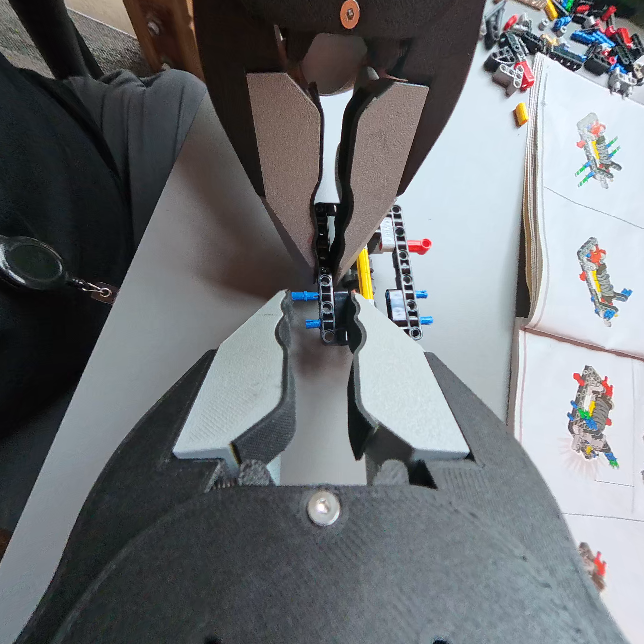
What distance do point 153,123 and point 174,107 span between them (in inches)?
1.22

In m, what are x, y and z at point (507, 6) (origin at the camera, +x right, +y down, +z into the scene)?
(0.177, -0.300, 0.257)

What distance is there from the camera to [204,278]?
172 mm

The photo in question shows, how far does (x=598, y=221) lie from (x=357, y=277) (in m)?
0.25

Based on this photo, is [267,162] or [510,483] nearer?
[510,483]

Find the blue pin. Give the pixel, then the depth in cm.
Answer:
(303, 296), 15.1 cm

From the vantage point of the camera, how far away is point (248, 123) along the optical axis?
99 mm

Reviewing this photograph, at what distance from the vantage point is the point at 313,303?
7.27 inches

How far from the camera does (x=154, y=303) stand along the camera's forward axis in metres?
0.17

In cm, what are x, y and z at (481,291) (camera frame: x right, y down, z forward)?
(12.6, -2.4, 21.4)

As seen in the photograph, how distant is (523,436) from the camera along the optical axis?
0.657 feet

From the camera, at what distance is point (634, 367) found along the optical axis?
22.9 centimetres

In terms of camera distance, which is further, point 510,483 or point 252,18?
point 252,18

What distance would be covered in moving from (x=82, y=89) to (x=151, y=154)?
0.09 metres

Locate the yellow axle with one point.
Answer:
(364, 271)

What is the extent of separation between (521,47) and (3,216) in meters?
0.42

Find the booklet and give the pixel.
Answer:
[592,244]

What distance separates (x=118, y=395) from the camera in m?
0.15

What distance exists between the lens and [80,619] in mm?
38

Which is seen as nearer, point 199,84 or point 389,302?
point 389,302
